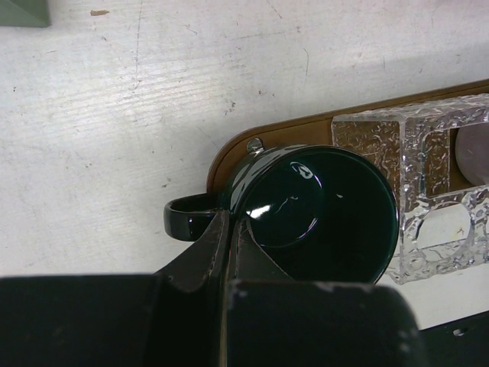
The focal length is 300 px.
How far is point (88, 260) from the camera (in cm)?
24.5
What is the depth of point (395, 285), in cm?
30.1
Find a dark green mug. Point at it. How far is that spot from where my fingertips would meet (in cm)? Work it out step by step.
Where the fingertips would meet: at (232, 221), depth ≈ 14.9 cm
Dark green mug: at (318, 206), depth ≈ 19.7 cm
Ahead = object depth - fingertip depth = 19.7 - 14.9 = 4.8 cm
Right of the fingertips ≈ 5.4 cm
Down from the fingertips ≈ -0.5 cm
Straight-line distance = sqrt(ahead^2 + right^2 + down^2) = sqrt(4.8^2 + 5.4^2 + (-0.5)^2) = 7.2 cm
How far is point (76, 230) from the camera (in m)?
0.239
